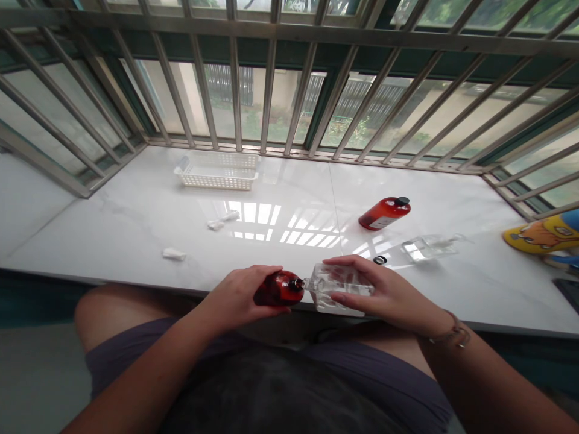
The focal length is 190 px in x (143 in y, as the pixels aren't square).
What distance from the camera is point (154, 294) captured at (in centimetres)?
51.1

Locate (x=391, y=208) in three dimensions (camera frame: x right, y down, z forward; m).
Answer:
(0.247, -0.029, 0.513)

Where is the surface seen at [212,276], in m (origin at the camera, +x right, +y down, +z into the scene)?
(-0.187, 0.190, 0.430)

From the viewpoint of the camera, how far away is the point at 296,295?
326 millimetres

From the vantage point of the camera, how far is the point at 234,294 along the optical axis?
282mm

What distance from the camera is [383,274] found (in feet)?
0.944

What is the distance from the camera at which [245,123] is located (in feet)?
11.651

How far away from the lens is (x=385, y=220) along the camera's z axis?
1.742ft

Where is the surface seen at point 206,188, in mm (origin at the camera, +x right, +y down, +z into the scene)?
(-277, -125, 582)

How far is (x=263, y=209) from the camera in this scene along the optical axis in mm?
1188

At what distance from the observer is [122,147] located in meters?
0.623

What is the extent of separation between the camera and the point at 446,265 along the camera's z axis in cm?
55.7
